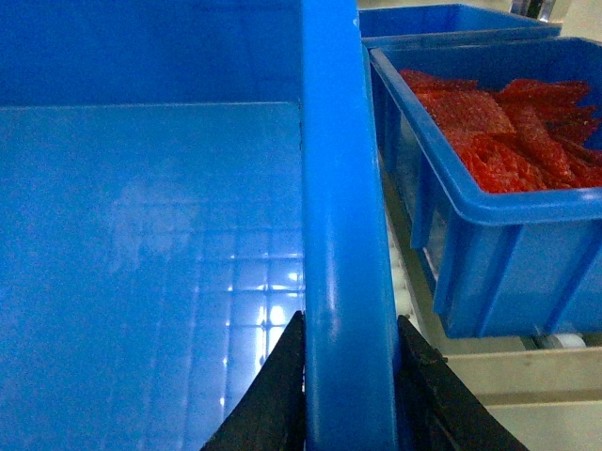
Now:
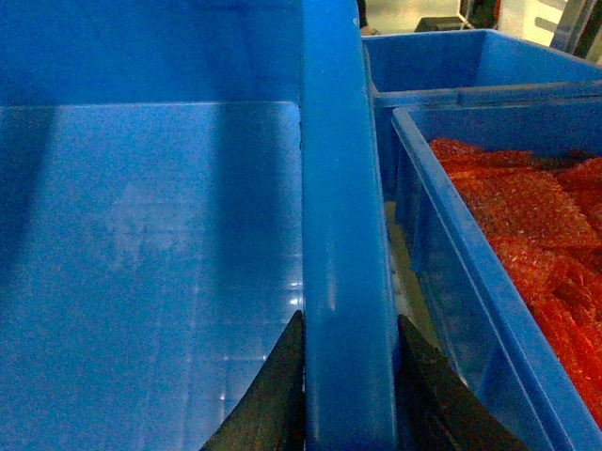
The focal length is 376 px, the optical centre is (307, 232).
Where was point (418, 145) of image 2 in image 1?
[385, 64]
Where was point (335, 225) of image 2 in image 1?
moved
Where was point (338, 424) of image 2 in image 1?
on the gripper
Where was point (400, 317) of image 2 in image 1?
on the gripper
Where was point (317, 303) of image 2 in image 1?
moved
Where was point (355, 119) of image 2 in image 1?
moved
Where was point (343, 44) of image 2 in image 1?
moved
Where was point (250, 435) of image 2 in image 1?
on the gripper
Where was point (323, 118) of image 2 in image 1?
moved
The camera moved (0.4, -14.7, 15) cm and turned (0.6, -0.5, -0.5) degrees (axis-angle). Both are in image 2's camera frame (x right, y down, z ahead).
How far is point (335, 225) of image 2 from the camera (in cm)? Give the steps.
Same point in image 1: it moved, so can't triangulate
Estimated depth ≈ 7.7 cm
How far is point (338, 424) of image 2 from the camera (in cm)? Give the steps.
Same point in image 1: it moves with the camera, so can't triangulate
Estimated depth ≈ 6.7 cm
